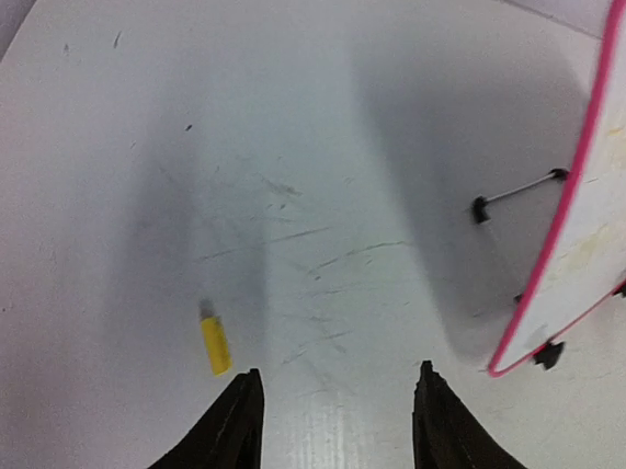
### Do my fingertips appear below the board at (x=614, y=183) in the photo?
yes

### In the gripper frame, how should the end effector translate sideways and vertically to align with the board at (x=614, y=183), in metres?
0.154 to the right and 0.021 up

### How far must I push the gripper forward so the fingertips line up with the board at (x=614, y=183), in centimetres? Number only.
9.8

